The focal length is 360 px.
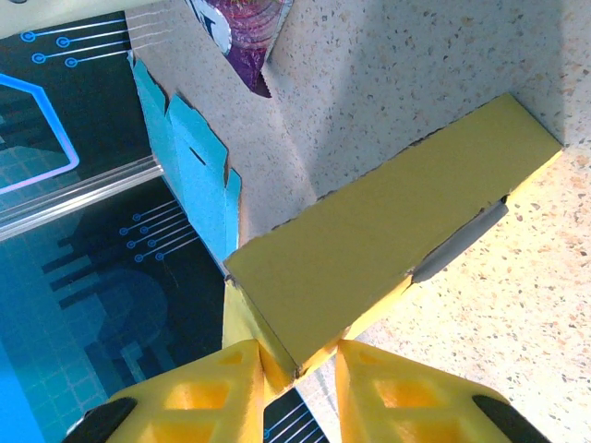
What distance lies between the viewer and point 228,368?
0.075m

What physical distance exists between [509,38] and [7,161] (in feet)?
2.595

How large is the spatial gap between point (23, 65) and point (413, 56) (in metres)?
0.597

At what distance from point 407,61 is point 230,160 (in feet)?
0.941

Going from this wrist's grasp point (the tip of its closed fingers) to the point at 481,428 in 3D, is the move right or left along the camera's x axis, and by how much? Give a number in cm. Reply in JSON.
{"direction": "right", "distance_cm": 2.7}

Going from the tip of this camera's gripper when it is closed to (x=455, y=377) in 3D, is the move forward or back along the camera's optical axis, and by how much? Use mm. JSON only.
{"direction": "back", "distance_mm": 23}

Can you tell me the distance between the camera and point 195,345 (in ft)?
2.442

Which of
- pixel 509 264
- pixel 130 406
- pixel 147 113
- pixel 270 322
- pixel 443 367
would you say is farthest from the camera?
pixel 147 113

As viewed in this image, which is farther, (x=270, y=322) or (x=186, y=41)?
(x=186, y=41)

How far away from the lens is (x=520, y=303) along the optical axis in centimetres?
18.2

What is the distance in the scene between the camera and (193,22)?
1.120 ft

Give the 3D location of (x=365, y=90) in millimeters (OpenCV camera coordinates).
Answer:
(39, -76, 204)

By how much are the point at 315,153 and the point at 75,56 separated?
1.640 feet

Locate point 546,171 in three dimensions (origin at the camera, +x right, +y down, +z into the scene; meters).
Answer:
(0.100, -0.022, 0.144)

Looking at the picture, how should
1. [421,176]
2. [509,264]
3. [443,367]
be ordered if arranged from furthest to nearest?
1. [443,367]
2. [509,264]
3. [421,176]

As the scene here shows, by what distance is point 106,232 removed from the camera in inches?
31.38

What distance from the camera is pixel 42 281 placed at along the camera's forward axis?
0.726 m

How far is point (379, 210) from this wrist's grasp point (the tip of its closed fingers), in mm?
45

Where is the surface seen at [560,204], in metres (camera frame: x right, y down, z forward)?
(0.107, -0.008, 0.145)

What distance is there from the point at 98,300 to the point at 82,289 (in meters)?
0.040

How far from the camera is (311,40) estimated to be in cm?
22.1

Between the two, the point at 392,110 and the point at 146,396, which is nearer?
the point at 146,396

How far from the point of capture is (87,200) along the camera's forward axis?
0.800 metres

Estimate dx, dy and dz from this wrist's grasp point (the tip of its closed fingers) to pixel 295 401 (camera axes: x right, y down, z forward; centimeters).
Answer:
(-0.5, 33.2, 65.3)

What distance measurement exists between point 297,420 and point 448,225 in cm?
74.8

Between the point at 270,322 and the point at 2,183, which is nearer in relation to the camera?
the point at 270,322

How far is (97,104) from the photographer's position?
65.3cm
